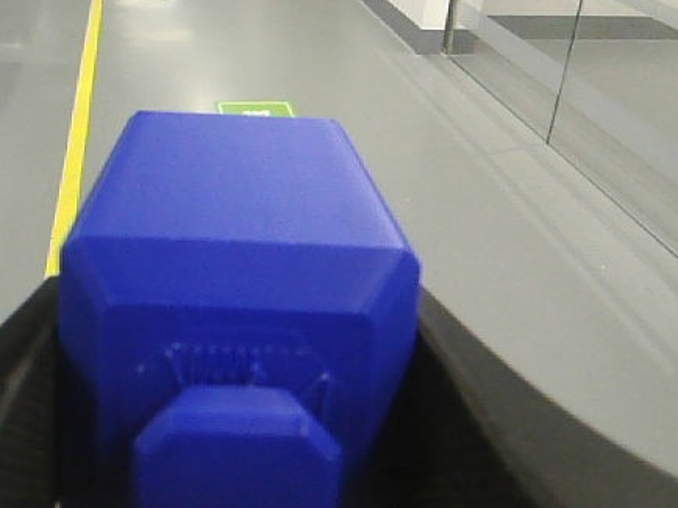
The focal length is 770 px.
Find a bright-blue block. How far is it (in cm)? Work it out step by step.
Location: (271, 479)
Edge pixels: (135, 464), (339, 464)
Span in the image = 339 - 135 = 204 px
Physical span ≈ 2.3 cm
Depth = focal length · physical span / span in the image = 770 · 2.3 / 204 = 8.7 cm
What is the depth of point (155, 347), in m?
0.094
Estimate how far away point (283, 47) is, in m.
3.456
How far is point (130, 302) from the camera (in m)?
0.093
